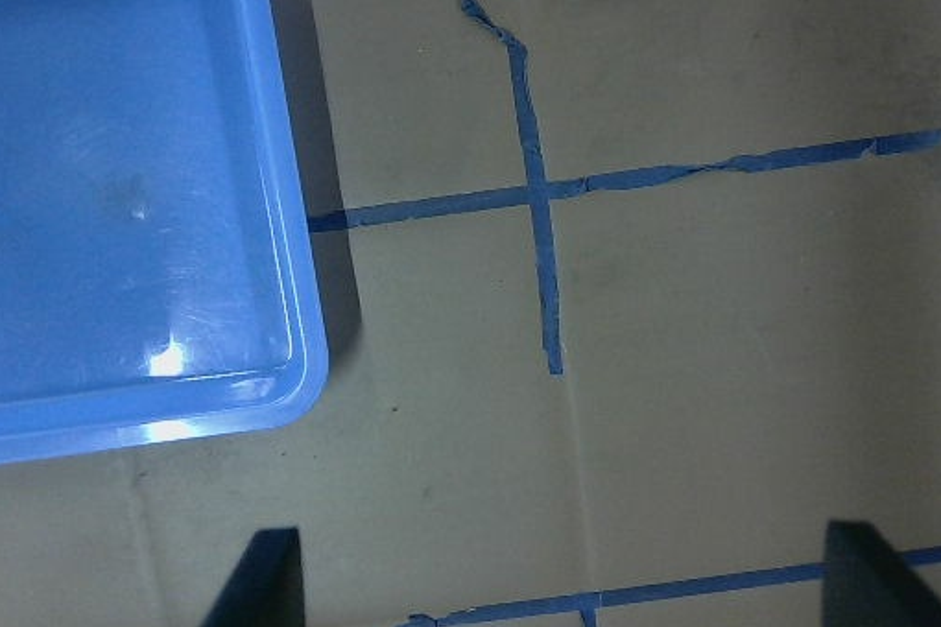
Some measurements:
The gripper's vertical error to the blue tray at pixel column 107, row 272, expressed in its own frame, is 4 millimeters up.
I need to move sideways to line up with the blue tray, and the move is 221 millimeters left.
In the pointing direction, the distance still to close between the jaws and the blue tray is 303 millimeters.
